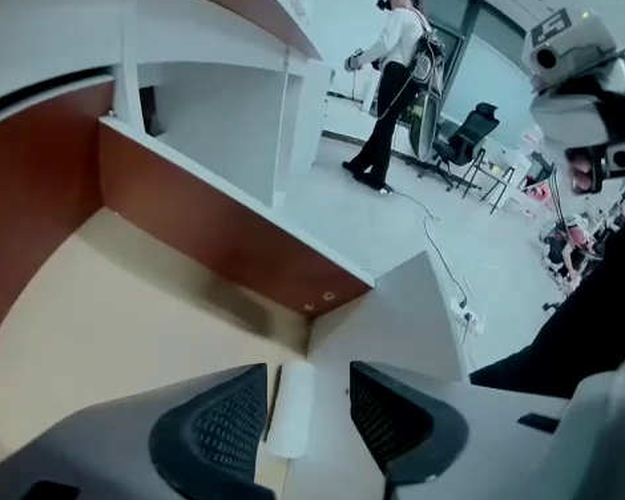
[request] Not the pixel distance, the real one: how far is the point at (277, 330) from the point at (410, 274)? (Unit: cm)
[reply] About 15.8 cm.
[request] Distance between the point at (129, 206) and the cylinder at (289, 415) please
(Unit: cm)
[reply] About 26.1 cm.
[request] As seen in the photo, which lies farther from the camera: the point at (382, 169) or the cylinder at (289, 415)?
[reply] The point at (382, 169).
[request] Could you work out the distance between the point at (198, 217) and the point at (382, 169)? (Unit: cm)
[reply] About 172.7 cm.
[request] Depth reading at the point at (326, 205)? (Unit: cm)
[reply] About 143.9 cm.
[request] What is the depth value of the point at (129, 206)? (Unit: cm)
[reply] About 15.7 cm.
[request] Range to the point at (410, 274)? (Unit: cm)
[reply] About 16.9 cm.
